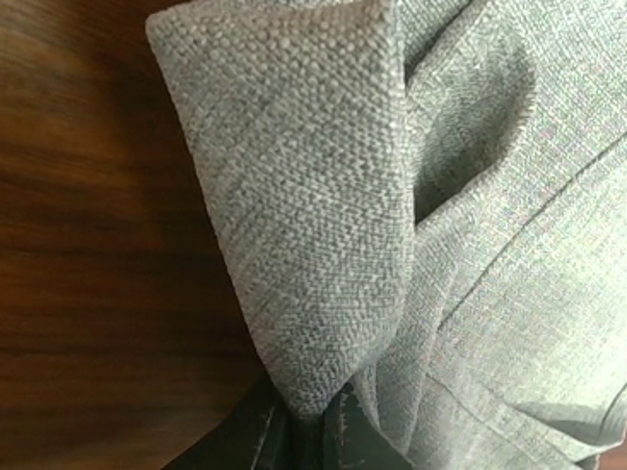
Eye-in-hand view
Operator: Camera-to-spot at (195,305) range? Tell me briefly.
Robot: I'd say 13.2 cm.
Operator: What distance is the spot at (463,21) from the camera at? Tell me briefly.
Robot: It's about 12.8 cm away.
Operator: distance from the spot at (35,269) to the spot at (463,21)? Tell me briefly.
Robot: It comes to 8.9 cm.
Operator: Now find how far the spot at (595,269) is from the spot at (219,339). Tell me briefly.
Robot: Roughly 13.7 cm in a straight line.
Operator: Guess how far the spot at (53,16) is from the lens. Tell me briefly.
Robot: About 9.2 cm from the camera.
